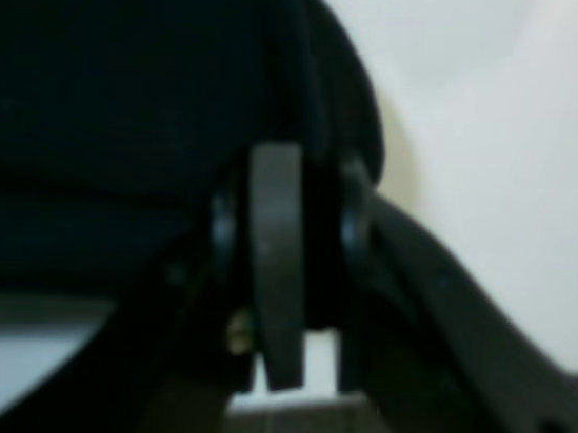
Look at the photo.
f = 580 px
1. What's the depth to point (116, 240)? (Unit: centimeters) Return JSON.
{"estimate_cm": 14}
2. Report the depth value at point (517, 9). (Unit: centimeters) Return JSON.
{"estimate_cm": 16}
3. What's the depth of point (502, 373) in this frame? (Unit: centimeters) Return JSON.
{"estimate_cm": 6}
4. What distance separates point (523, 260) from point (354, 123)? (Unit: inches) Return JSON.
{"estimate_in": 3}
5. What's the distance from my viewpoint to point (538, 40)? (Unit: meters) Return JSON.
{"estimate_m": 0.17}
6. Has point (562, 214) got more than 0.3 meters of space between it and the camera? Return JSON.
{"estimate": false}
